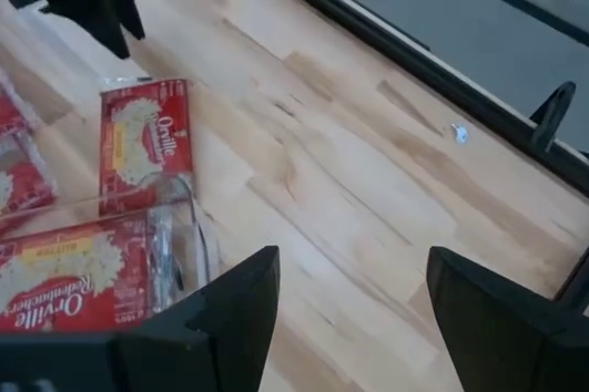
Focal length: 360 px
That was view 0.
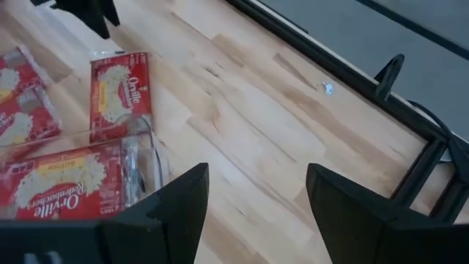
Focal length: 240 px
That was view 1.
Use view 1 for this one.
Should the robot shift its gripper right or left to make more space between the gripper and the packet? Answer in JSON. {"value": "right"}
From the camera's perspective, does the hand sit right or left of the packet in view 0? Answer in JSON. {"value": "right"}
